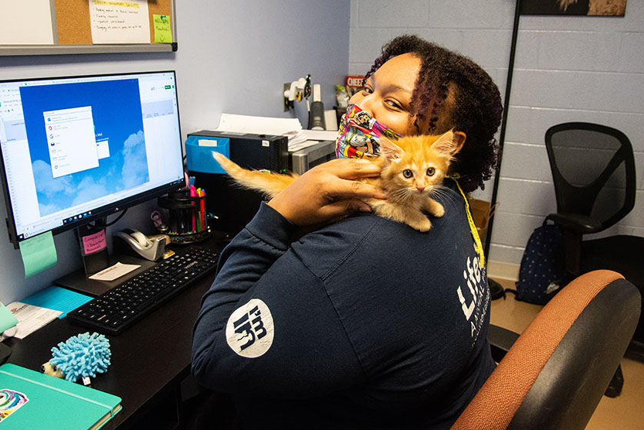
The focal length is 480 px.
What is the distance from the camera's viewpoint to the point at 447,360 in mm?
825

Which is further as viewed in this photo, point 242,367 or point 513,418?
point 242,367

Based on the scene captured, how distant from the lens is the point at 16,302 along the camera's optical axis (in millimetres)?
1290

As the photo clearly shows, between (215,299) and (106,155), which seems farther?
(106,155)

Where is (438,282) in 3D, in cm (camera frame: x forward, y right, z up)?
(80, 19, -11)

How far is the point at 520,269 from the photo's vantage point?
3031 mm

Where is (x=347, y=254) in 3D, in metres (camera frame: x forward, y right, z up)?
(0.76, 0.04, -0.06)

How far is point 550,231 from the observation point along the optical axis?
2.87m

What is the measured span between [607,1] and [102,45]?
2.61m

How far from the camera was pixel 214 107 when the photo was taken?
203 centimetres

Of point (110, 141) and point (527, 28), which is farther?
point (527, 28)

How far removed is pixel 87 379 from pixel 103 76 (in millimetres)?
776

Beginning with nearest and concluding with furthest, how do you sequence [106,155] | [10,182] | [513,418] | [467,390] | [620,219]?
1. [513,418]
2. [467,390]
3. [10,182]
4. [106,155]
5. [620,219]

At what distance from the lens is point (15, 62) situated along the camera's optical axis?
4.05 feet

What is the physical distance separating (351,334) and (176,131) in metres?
1.10

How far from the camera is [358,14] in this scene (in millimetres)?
3183

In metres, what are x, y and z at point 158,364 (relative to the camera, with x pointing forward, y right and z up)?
(1.04, -0.34, -0.31)

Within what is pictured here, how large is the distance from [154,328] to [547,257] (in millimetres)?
2476

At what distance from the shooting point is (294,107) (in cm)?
272

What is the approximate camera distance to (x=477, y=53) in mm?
2948

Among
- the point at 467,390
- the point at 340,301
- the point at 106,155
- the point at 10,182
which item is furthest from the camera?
the point at 106,155

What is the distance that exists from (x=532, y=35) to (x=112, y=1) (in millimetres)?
2344

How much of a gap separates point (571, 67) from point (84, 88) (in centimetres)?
263
